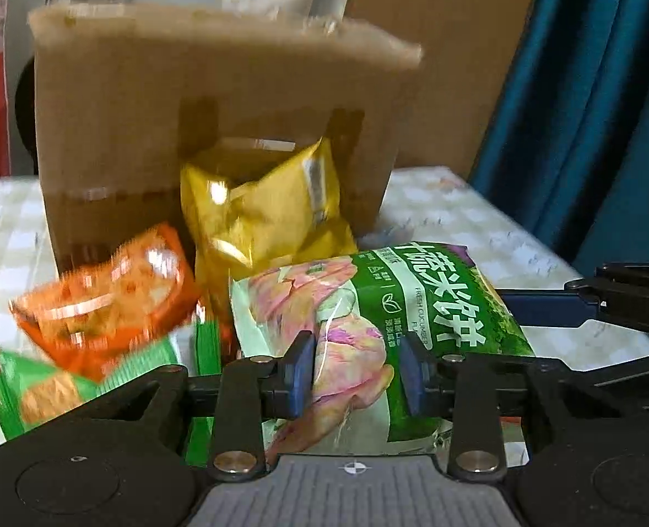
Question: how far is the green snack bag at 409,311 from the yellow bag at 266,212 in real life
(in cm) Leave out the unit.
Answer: 15.6

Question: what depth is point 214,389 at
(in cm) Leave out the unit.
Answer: 9.1

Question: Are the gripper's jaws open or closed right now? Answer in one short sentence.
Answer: The gripper's jaws are open.

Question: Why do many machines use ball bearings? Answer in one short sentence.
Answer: Ball bearings reduce friction so that parts can turn smoothly.

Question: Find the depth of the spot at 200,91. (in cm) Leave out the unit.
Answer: 23.3

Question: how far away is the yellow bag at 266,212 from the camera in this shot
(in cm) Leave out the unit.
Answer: 26.0

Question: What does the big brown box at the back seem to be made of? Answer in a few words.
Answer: Brown cardboard.

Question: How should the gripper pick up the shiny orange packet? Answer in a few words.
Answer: Gently, without crushing the contents.

